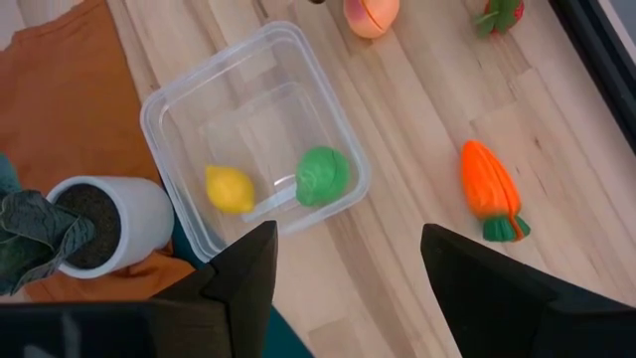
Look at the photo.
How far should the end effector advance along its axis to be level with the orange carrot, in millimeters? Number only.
155

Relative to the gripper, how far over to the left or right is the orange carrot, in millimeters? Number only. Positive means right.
+137

